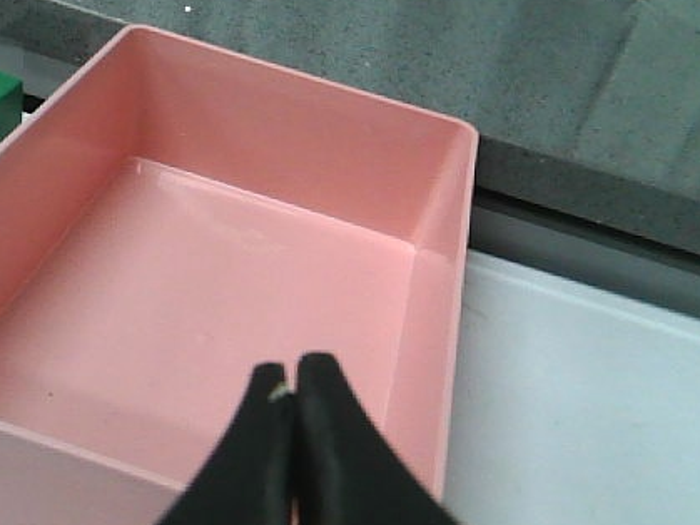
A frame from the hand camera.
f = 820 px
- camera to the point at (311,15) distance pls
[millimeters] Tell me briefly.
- The z-distance from the camera to the point at (311,15) is 624 millimeters.
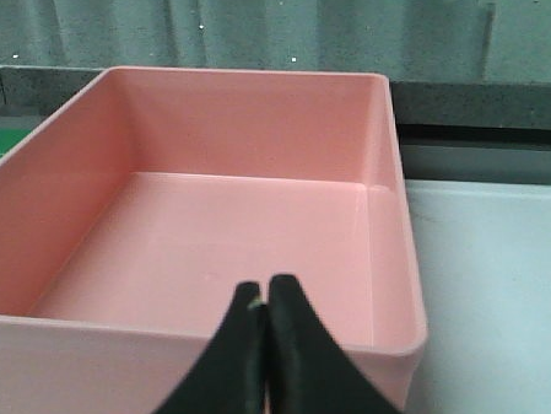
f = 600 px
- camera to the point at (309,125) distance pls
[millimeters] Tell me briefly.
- The z-distance from the camera to the point at (309,125) is 514 millimeters.
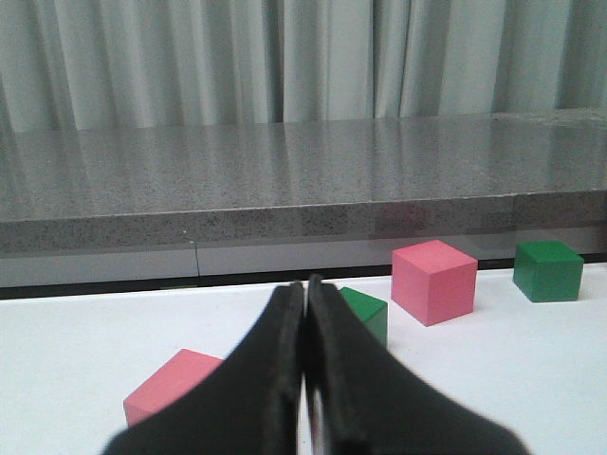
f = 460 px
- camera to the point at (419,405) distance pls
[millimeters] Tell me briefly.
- The z-distance from the camera to the point at (419,405) is 66 millimeters.
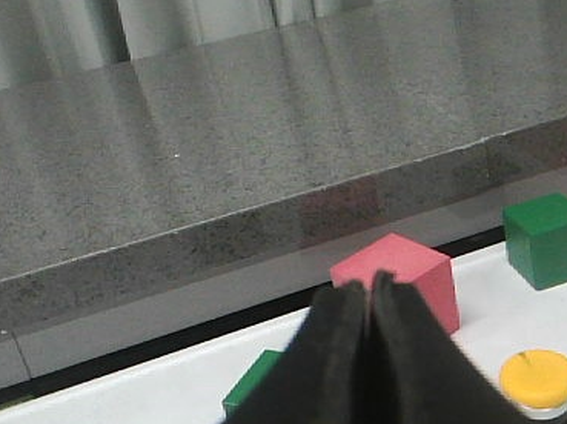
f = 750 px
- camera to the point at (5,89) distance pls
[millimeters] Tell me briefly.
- The z-distance from the camera to the point at (5,89) is 1116 millimeters.
